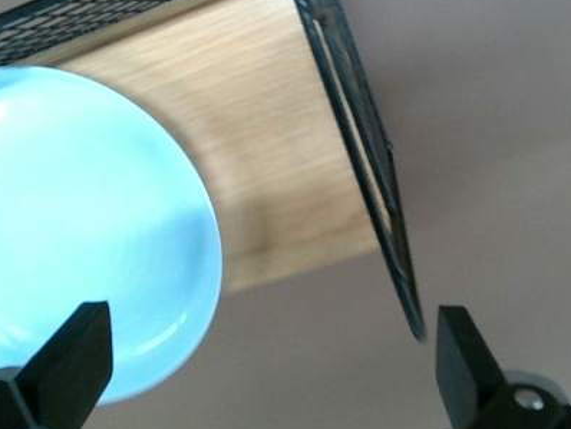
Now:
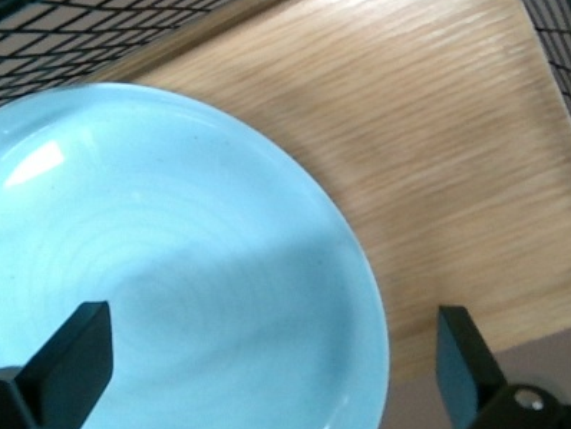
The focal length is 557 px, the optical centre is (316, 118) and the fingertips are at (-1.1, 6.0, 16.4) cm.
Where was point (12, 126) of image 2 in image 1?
out of view
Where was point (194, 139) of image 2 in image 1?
[99, 110]
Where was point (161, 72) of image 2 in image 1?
[80, 60]
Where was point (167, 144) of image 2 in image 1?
[81, 113]
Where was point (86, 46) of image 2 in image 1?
[25, 44]
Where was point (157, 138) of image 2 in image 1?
[73, 108]
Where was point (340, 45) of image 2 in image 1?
[206, 54]
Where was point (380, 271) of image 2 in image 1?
[228, 211]
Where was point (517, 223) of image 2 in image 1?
[318, 184]
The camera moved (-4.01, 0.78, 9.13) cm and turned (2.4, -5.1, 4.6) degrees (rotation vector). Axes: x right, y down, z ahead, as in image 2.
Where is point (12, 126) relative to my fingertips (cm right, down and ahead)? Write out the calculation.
Match in image 1: out of view, so can't triangulate
Depth by eye ≈ 19.7 cm
Right of the camera = (x - centre x) * depth / focal length = (12 - 316) * 19.7 / 557 = -10.8 cm
Down from the camera = (y - centre y) * depth / focal length = (126 - 118) * 19.7 / 557 = 0.3 cm
Offset = (right, down, depth) - fingertips = (-10.8, 0.3, 19.7) - (-1.1, 6.0, 16.4) = (-9.7, -5.7, 3.3) cm
If I closed now, would that point be between the fingertips? no
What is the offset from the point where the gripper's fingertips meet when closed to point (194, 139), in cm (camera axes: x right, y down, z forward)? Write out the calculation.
Match in image 1: (99, 110)
Lens distortion: small
With the camera's turn undone = (99, 110) rotated by (-2.4, 5.1, -4.6) degrees = (155, 148)
Shift in x = 155 - 194 = -39 px
Pixels from centre = 155 - 316 = -161 px
Depth = (focal length * move right - pixels from centre * move ahead) / shift = (557 * (-4.01) - (-161) * 9.13) / (-39) = (-2233.57 - (-1469.93)) / (-39) = -763.64 / (-39) = 19.6 cm
Right of the camera = (x - centre x) * depth / focal length = (194 - 316) * 19.6 / 557 = -4.3 cm
Down from the camera = (y - centre y) * depth / focal length = (139 - 118) * 19.6 / 557 = 0.7 cm
Offset = (right, down, depth) - fingertips = (-4.3, 0.7, 19.6) - (-1.1, 6.0, 16.4) = (-3.2, -5.3, 3.2) cm
If I closed now, would that point be between the fingertips? no
